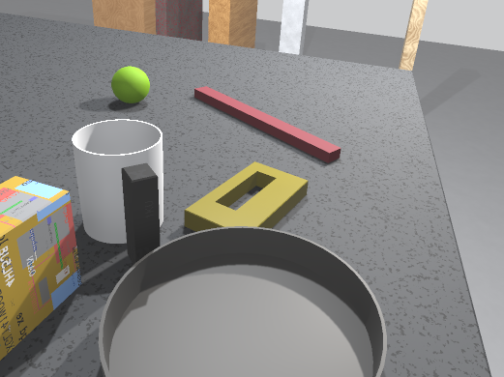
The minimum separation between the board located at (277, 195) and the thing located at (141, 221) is 3 cm.
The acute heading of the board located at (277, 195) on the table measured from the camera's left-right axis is 57 deg.
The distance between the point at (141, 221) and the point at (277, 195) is 11 cm.
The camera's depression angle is 32 deg.
